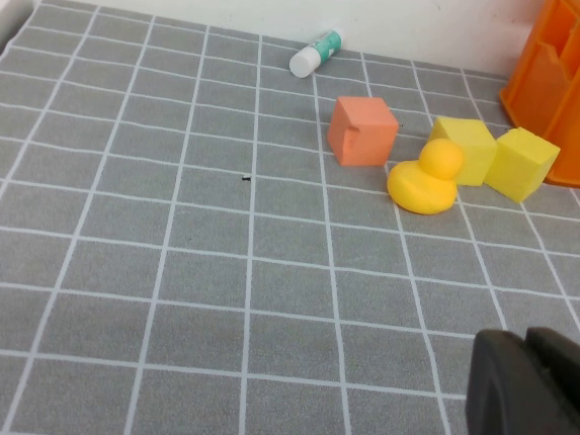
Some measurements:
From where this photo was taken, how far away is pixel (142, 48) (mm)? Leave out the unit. 532
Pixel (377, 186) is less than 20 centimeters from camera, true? no
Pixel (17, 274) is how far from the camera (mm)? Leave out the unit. 324
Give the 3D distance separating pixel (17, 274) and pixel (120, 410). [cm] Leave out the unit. 10.0
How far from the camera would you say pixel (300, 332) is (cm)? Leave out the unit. 33.0
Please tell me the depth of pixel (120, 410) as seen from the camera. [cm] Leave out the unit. 27.8
